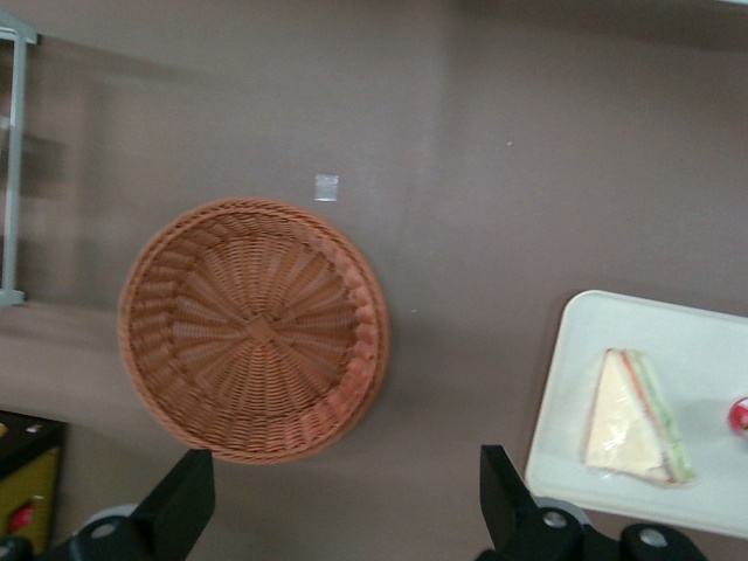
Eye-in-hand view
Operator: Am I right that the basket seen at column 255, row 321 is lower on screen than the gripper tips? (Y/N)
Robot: N
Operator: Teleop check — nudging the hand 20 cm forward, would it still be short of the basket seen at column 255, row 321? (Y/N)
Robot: Y
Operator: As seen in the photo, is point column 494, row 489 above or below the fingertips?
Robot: Below
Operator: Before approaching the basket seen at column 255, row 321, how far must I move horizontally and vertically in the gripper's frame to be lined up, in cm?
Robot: Left by 12.9 cm and down by 5.0 cm
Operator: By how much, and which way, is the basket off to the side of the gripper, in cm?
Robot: Left by 12.9 cm
